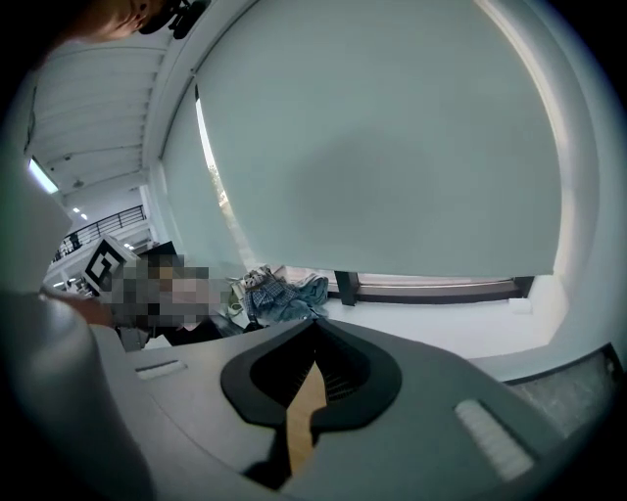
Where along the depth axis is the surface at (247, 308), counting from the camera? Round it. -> 66 centimetres
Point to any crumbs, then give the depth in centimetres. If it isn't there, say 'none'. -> none
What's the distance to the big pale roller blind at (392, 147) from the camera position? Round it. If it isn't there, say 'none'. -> 40 centimetres
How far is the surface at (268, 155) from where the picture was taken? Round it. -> 66 centimetres
